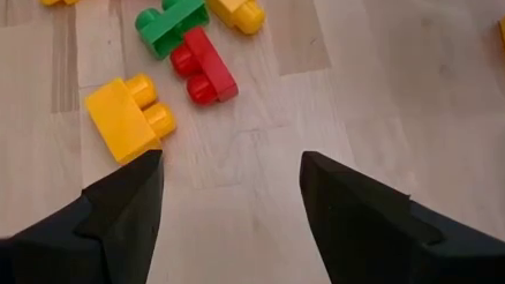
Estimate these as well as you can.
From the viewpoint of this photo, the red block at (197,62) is 32 centimeters away.
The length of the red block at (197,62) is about 6 centimeters.
